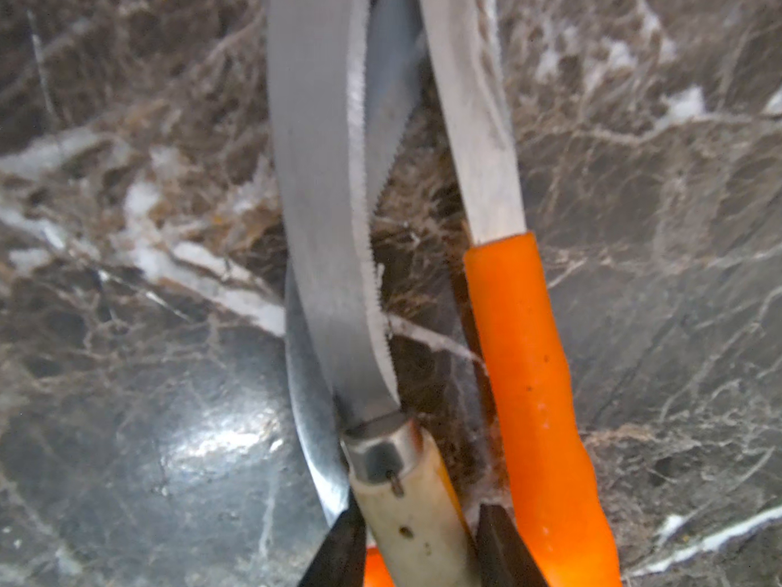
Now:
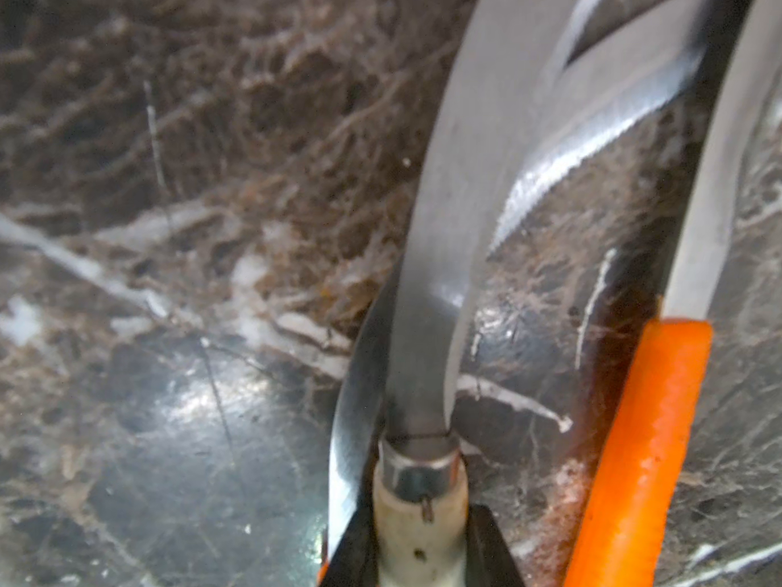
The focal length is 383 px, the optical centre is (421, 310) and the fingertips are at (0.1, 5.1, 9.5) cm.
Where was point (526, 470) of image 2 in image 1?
[456, 421]
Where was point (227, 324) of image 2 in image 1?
[124, 256]
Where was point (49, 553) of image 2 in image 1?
out of view
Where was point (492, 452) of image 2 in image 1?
[416, 401]
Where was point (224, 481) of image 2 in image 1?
[135, 433]
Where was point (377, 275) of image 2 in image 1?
[269, 201]
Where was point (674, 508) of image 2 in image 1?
[627, 469]
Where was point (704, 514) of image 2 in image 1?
[664, 477]
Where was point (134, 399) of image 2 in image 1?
[37, 339]
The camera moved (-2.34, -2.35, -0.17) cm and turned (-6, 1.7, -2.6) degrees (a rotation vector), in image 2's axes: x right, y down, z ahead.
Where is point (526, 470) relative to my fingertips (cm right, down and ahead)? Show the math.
Match in image 1: (456, 421)
Lens distortion: small
Without the rotation = (456, 421) rotated by (6, -1.7, 2.6) degrees = (440, 380)
Disparity in y = 380 − 470 = -90 px
Pixels from centre = 380 − 310 = 70 px
Depth = (focal length × move down − pixels from centre × move ahead) / disparity = (383 × (-2.35) − 70 × (-0.17)) / (-90) = (-900.05 − (-11.9)) / (-90) = -888.15 / (-90) = 9.9 cm
Right of the camera ≈ 2.7 cm
Down from the camera ≈ 3.9 cm
Offset = (right, down, depth) − fingertips = (2.7, 3.9, 9.9) − (0.1, 5.1, 9.5) = (2.6, -1.2, 0.4) cm
Between the fingers? maybe
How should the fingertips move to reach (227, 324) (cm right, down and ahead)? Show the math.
Match in image 1: (124, 256)
Lens distortion: small
Without the rotation = (124, 256) rotated by (6, -1.7, 2.6) degrees = (102, 198)
Disparity in y = 198 − 324 = -126 px
Pixels from centre = 198 − 310 = -112 px
Depth = (focal length × move down − pixels from centre × move ahead) / disparity = (383 × (-2.35) − (-112) × (-0.17)) / (-126) = (-900.05 − 19.04) / (-126) = -919.09 / (-126) = 7.3 cm
Right of the camera = (x − centre x) × depth / focal length = (227 − 421) × 7.3 / 383 = -3.7 cm
Down from the camera = (y − centre y) × depth / focal length = (324 − 310) × 7.3 / 383 = 0.3 cm
Offset = (right, down, depth) − fingertips = (-3.7, 0.3, 7.3) − (0.1, 5.1, 9.5) = (-3.8, -4.8, -2.2) cm
Between the fingers? no
